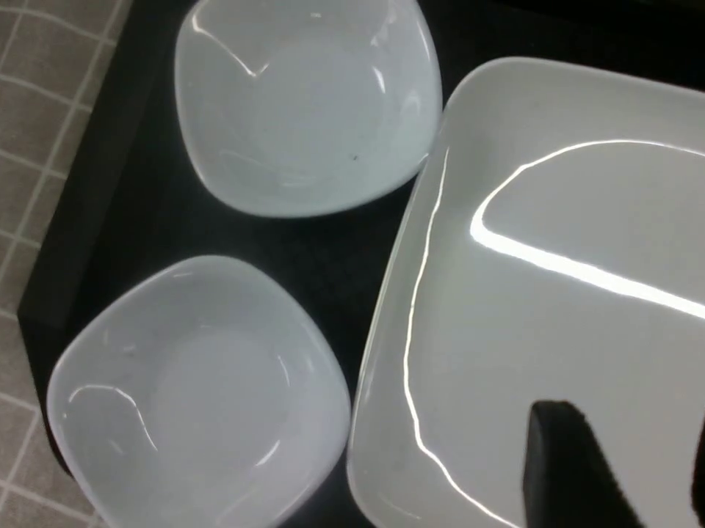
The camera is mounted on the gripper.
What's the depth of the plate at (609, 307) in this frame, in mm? The depth of the plate at (609, 307) is 309mm.
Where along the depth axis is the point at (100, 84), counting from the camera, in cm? The z-distance from the camera to the point at (100, 84) is 37.0cm.
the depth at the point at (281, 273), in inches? From the lens, the point at (281, 273) is about 13.3in away.
